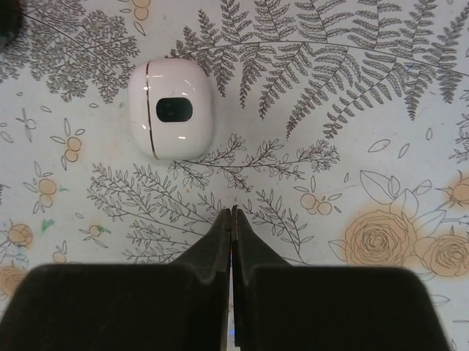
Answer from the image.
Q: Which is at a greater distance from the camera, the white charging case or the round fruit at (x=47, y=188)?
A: the round fruit
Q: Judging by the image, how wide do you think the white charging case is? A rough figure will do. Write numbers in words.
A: four centimetres
